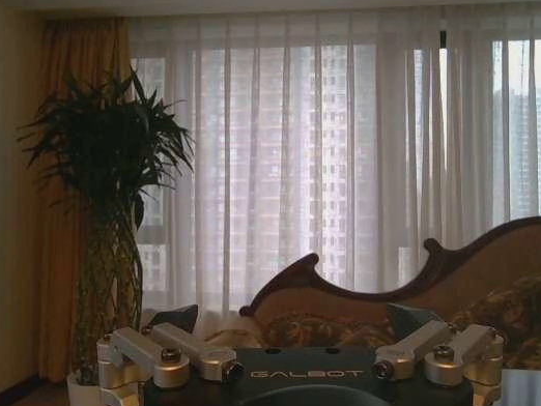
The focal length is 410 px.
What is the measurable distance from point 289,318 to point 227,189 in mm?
1108

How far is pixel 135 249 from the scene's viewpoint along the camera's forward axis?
75.09 inches

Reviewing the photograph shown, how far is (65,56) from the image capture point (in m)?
2.54

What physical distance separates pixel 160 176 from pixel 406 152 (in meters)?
1.47

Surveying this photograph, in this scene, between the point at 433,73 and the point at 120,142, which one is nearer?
the point at 120,142

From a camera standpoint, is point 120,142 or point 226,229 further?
point 226,229

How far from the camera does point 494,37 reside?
2512 mm

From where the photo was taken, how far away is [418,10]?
2.54m

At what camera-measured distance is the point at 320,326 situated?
5.442 ft

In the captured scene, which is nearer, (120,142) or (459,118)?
(120,142)

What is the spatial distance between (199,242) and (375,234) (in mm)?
1099

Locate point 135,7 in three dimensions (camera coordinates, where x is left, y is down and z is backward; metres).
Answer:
(0.778, -1.122, -2.376)

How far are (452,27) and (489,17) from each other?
229 millimetres

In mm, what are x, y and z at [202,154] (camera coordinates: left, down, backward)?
(432, -304, -2608)

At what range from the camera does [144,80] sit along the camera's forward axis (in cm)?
263.8

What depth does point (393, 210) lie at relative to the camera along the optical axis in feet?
8.17

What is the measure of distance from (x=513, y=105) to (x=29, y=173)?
2.94 metres

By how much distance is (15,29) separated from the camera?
2.34 m

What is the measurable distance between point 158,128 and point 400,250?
1563 millimetres

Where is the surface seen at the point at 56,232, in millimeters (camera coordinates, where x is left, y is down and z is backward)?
(1313, 182, -2487)

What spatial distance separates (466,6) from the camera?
253.3cm
